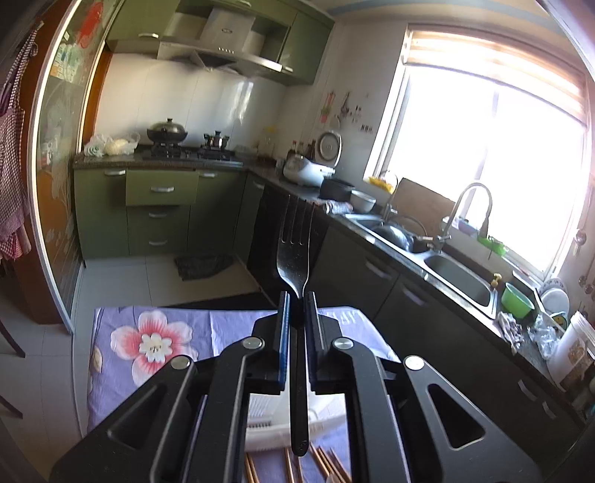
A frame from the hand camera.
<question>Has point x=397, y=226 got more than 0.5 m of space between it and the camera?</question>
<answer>Yes</answer>
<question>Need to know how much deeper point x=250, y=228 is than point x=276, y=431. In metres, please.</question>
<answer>About 1.46 m</answer>
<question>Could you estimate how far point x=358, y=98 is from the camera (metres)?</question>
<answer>About 1.44 m</answer>
